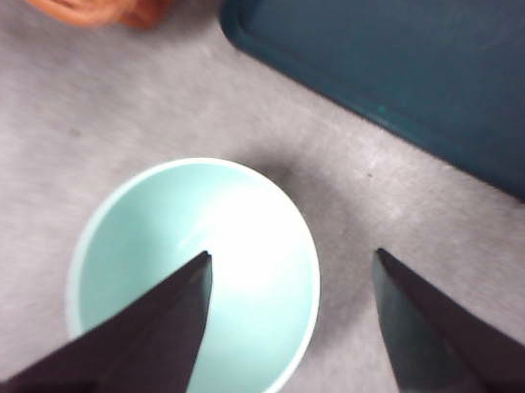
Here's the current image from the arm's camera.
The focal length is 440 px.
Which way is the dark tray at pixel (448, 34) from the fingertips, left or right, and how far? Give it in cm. Something like 9.3 centimeters to the right.
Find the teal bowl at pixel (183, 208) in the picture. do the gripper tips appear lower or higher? In the picture, the gripper tips appear lower than the teal bowl at pixel (183, 208).
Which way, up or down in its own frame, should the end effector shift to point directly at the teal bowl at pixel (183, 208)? Shift down.
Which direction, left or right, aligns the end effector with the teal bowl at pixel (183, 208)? Left.
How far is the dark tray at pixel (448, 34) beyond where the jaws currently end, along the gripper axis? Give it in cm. 16.5 centimeters from the fingertips.
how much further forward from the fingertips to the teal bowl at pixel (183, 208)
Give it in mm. Around 116 millimeters forward.
